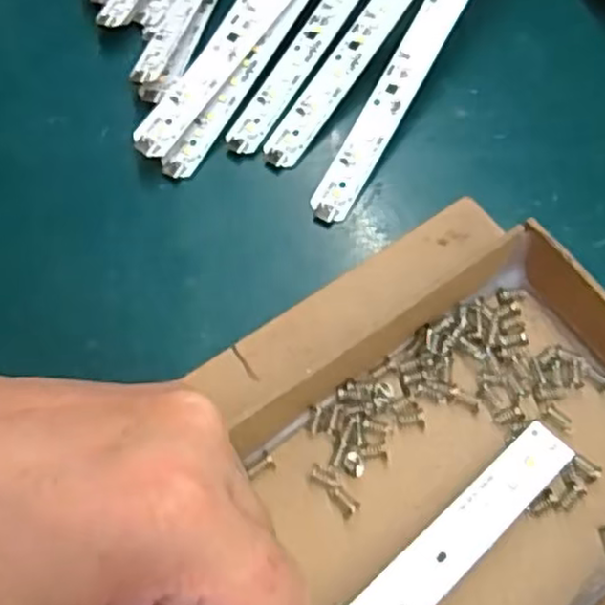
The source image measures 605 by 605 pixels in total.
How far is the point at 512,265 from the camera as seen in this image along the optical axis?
272mm

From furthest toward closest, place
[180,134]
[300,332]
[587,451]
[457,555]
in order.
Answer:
1. [180,134]
2. [300,332]
3. [587,451]
4. [457,555]

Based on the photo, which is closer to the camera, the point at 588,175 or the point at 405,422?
the point at 405,422

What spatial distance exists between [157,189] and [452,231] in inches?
5.17

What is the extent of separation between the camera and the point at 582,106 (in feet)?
1.038

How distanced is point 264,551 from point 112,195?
0.194 meters

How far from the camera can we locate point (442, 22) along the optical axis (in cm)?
31.2

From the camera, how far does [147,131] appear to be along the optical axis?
0.308m

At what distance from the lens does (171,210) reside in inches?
12.16

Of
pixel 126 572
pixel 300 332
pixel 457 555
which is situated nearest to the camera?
pixel 126 572

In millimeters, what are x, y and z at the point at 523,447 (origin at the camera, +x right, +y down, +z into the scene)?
(77, 50, 244)

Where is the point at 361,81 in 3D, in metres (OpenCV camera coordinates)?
(0.027, -0.102, 0.314)

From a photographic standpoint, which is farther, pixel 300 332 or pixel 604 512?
pixel 300 332

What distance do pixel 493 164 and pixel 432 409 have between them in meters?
0.117

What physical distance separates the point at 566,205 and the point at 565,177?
1.5 centimetres

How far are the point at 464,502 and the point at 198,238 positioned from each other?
0.150m

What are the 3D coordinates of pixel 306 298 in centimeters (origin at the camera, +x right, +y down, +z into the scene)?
(0.2, -0.2, 28.6)

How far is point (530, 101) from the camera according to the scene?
318 mm

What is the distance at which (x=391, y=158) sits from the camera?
30.9 centimetres

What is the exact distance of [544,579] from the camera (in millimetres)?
237

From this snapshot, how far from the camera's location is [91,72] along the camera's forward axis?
0.343m

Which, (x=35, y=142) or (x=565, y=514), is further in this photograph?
(x=35, y=142)
